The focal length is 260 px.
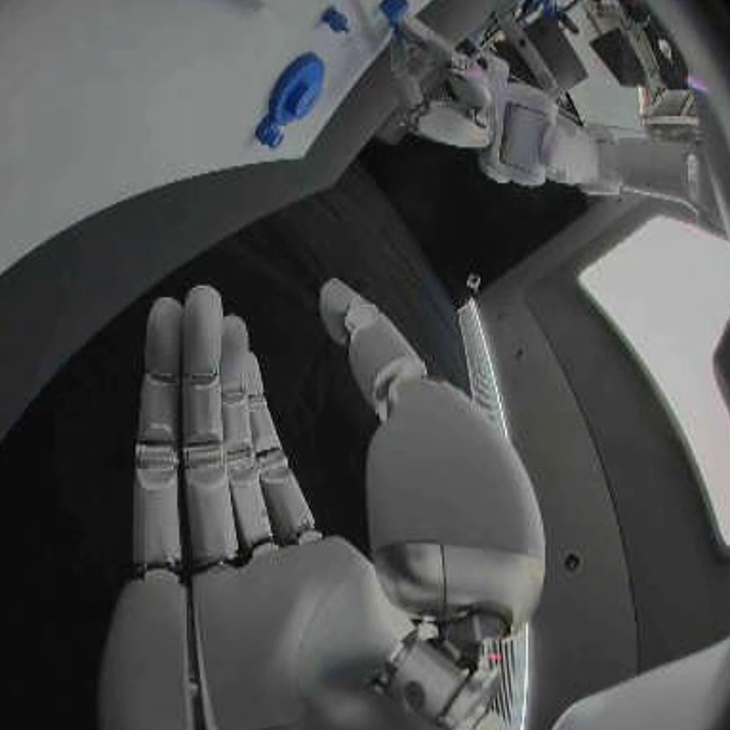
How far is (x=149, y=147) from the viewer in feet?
0.317

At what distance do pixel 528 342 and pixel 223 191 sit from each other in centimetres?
226.4

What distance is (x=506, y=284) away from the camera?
94.49 inches

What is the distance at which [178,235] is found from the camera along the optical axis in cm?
20.3

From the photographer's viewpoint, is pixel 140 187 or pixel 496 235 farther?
pixel 496 235

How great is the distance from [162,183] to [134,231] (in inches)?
1.61

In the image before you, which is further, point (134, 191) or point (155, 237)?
point (155, 237)

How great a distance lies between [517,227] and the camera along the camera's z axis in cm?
217.5

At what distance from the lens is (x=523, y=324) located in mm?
2041

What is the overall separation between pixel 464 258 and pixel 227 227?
257.1cm

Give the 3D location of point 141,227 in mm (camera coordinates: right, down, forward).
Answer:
(-170, -93, 143)

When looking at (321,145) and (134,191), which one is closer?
(134,191)

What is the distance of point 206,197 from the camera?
0.679 feet

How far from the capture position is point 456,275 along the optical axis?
258.5 centimetres

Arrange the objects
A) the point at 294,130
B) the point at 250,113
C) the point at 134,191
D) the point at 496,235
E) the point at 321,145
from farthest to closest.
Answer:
the point at 496,235, the point at 321,145, the point at 294,130, the point at 250,113, the point at 134,191

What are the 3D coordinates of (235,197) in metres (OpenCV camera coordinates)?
(-0.152, -0.170, 0.266)

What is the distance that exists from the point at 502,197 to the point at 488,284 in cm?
76.7

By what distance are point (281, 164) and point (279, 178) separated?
3.1cm

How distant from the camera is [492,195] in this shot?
2.049 meters

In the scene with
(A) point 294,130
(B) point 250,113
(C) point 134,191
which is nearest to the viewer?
(C) point 134,191

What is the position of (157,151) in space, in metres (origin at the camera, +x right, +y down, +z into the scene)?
(-0.121, -0.111, 0.105)

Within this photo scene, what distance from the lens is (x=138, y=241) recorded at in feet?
0.484

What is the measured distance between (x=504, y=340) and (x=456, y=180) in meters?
1.187
